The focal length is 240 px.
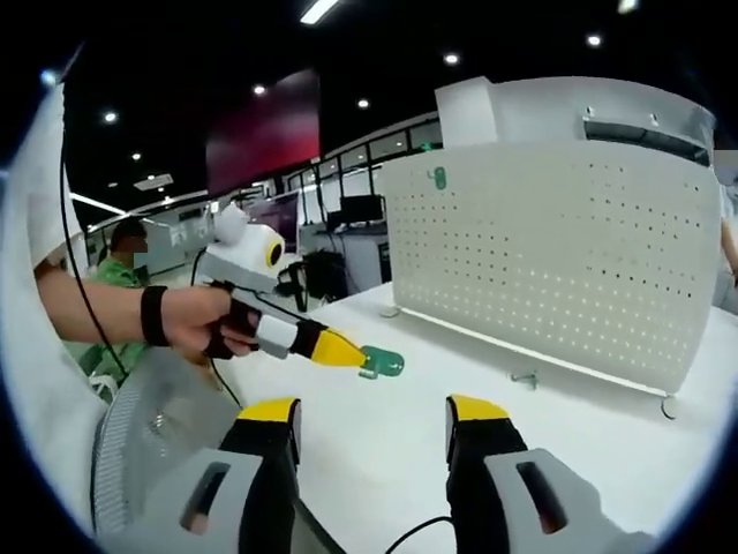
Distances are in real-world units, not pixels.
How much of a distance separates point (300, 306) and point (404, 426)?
2.696ft

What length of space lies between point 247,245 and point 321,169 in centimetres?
619.0

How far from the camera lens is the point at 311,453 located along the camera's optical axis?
0.804ft

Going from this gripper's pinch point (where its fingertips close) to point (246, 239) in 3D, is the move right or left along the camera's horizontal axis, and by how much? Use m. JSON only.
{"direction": "left", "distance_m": 0.129}

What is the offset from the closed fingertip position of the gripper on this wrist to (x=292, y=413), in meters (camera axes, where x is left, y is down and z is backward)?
(0.045, -0.002, 0.040)

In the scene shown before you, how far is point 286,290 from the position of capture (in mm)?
3262

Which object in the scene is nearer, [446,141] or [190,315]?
[190,315]

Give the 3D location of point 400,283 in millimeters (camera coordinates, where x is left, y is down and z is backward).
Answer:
(-68, -6, -604)

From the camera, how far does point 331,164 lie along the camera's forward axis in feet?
17.17

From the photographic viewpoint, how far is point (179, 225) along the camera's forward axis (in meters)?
4.10

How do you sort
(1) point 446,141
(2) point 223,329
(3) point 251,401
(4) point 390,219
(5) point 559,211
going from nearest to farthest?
(2) point 223,329
(5) point 559,211
(3) point 251,401
(4) point 390,219
(1) point 446,141

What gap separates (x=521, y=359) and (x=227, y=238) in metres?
0.47

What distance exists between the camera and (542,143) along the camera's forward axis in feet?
0.84

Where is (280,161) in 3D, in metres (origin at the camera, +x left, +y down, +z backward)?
(0.288, -0.390, -0.652)

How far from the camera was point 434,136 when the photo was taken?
3.28 metres

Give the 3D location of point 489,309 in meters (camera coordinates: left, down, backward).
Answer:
(-0.222, 0.046, -0.427)

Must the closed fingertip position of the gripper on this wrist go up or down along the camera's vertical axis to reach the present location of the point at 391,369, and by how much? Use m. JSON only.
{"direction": "down", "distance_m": 0.021}

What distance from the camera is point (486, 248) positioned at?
0.40 meters

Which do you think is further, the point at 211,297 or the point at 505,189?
the point at 505,189

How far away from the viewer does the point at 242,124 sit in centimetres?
65.0

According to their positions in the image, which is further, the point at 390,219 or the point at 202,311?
the point at 390,219

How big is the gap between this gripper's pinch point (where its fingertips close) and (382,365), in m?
0.09

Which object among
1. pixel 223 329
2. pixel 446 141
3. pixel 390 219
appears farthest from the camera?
pixel 446 141

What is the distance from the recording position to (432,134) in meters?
3.28

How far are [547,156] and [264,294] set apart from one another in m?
0.43

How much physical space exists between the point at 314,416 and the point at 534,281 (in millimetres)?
404

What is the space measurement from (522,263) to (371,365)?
0.31m
